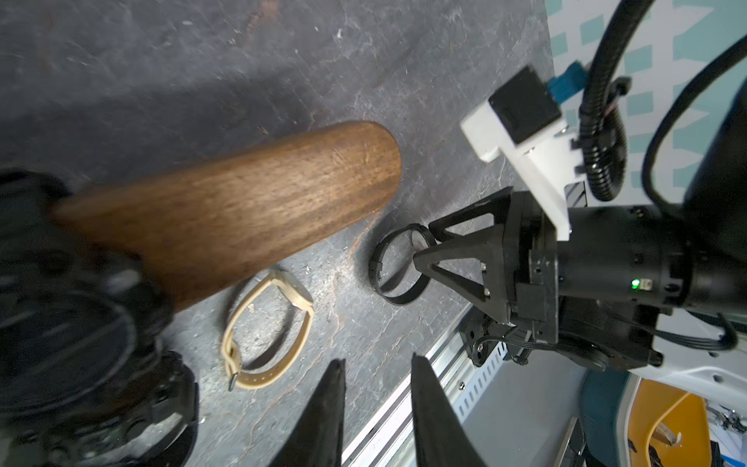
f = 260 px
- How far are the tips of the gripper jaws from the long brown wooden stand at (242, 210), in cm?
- 7.9 centimetres.
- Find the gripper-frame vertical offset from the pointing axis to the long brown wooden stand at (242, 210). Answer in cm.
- Up by 4.6 centimetres.
